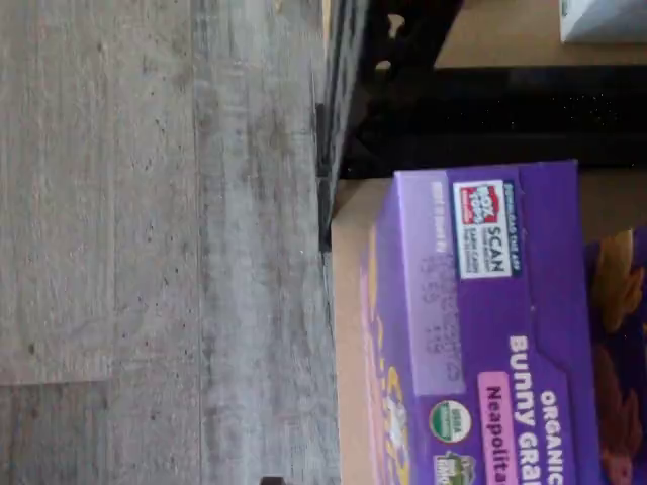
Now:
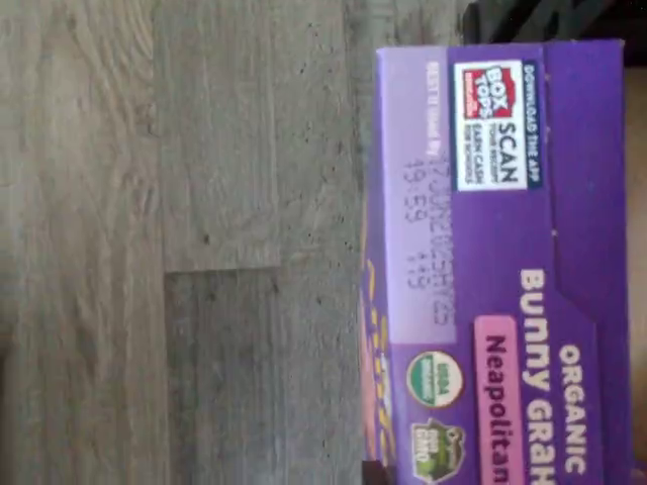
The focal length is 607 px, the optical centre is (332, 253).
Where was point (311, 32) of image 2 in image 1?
[158, 129]
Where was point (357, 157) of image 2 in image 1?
[203, 258]
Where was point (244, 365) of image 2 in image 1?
out of view
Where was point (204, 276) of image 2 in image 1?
[27, 390]
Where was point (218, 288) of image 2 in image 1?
[42, 403]
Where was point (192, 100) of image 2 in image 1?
[27, 198]
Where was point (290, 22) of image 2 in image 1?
[136, 119]
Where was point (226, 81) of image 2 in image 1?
[65, 178]
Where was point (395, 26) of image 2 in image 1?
[248, 124]
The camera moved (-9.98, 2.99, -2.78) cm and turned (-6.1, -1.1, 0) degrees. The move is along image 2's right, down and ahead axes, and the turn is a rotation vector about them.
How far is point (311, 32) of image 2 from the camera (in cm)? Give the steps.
Same point in image 1: (158, 129)
Lens distortion: small
Corrected for the turn = (158, 129) rotated by (6.1, 1.1, 0) degrees = (166, 61)
Disparity in x = 166 - 311 = -145 px
Pixels from centre = 166 - 332 = -166 px
Depth = (focal length * move right - pixels from centre * move ahead) / disparity = (607 * (-9.98) - (-166) * (-2.78)) / (-145) = (-6057.86 - 461.48) / (-145) = -6519.34 / (-145) = 45.0 cm
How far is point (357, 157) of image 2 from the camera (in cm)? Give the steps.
Same point in image 1: (203, 258)
Lens distortion: small
Corrected for the turn = (203, 258) rotated by (6.1, 1.1, 0) degrees = (215, 193)
Disparity in x = 215 - 357 = -142 px
Pixels from centre = 215 - 332 = -117 px
Depth = (focal length * move right - pixels from centre * move ahead) / disparity = (607 * (-9.98) - (-117) * (-2.78)) / (-142) = (-6057.86 - 325.26) / (-142) = -6383.12 / (-142) = 45.0 cm
